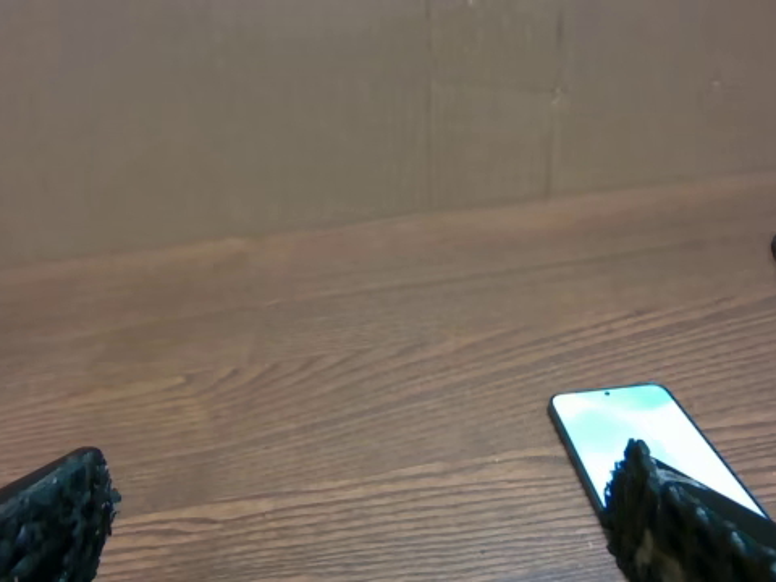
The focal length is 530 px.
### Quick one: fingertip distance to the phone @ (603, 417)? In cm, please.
26.4 cm

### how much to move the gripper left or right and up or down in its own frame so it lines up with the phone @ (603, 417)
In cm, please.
right: 14.1 cm; down: 13.4 cm

